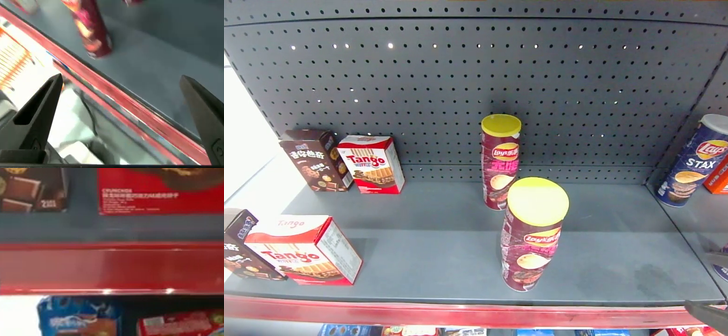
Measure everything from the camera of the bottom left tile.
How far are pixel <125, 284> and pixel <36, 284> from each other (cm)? Close to 6.5 cm.
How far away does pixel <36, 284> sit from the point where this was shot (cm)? 28.0 cm, roughly.
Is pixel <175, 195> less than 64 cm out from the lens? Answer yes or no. yes
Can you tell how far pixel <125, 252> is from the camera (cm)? Maybe 26.9 cm.
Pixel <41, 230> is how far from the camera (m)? It's about 0.279 m away.
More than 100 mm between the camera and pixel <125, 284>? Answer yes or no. yes
